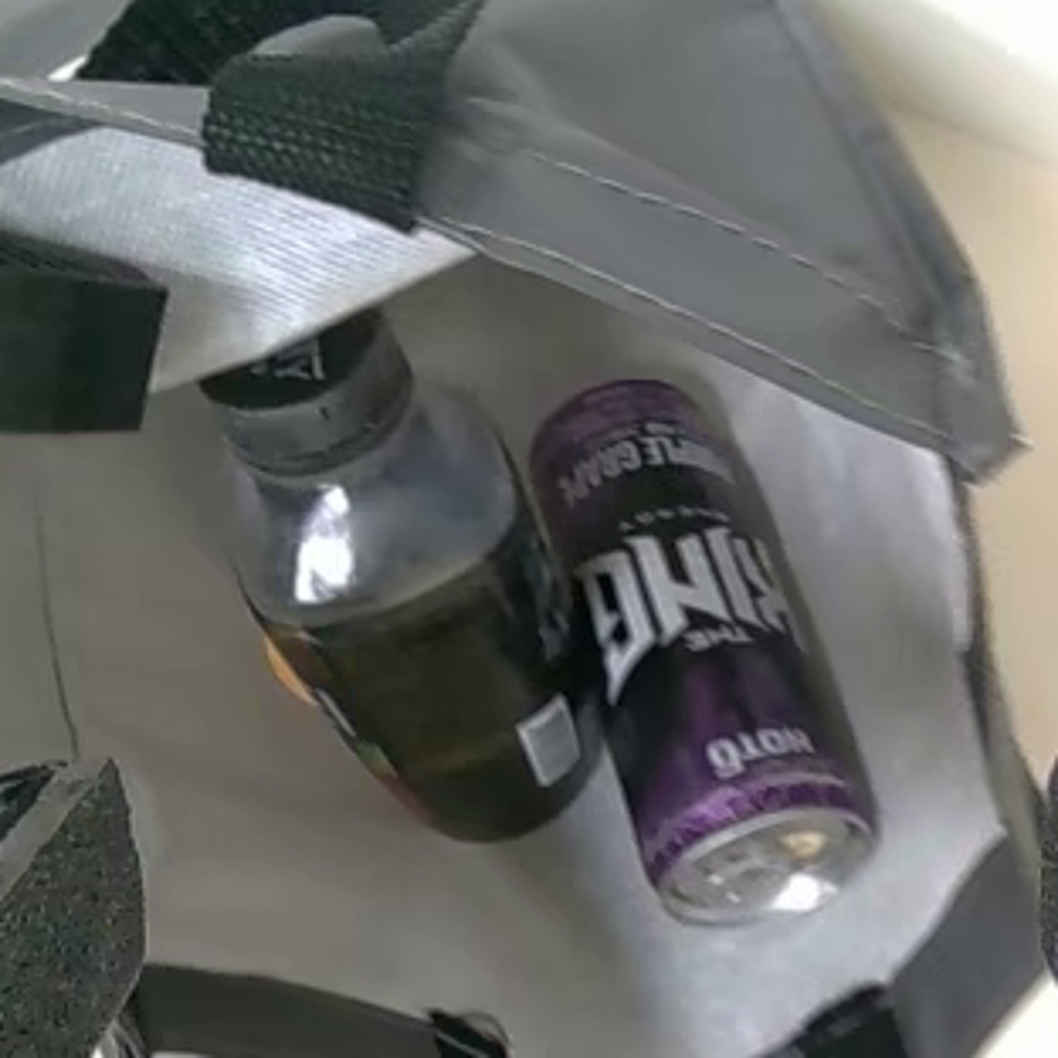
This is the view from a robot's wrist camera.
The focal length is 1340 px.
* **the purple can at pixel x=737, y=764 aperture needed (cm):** 6
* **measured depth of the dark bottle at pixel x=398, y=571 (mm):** 287
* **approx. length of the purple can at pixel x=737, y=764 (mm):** 156
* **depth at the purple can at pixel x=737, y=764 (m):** 0.32
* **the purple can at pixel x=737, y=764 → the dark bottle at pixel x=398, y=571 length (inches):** 4
